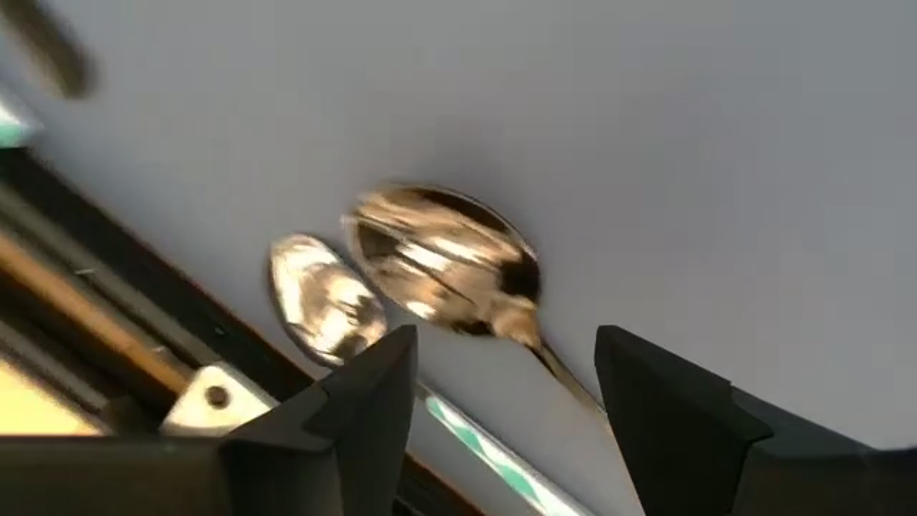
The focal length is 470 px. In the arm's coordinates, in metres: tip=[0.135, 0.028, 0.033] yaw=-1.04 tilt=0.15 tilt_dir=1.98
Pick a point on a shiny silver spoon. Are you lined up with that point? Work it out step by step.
Shiny silver spoon: at (444, 255)
Spot straight below the gripper: (512, 294)
Gap right in the image ~ -0.019 m
Gap up in the image ~ 0.013 m
Image right, in the arm's axes = (cos(yaw), sin(yaw)) = (cos(-1.04), sin(-1.04)) = (0.506, -0.862)
Image up, in the arm's axes = (-sin(yaw), cos(yaw)) = (0.862, 0.506)
Move = gap right * image right + gap up * image up = -0.019 * (0.506, -0.862) + 0.013 * (0.862, 0.506) = (0.002, 0.023) m
Target = tip + move = (0.135, 0.028) + (0.002, 0.023) = (0.137, 0.051) m
Length of the move = sqrt(0.002**2 + 0.023**2) = 0.023 m
Lined up (within 0.02 m)? 0.023 >= 0.02, so no
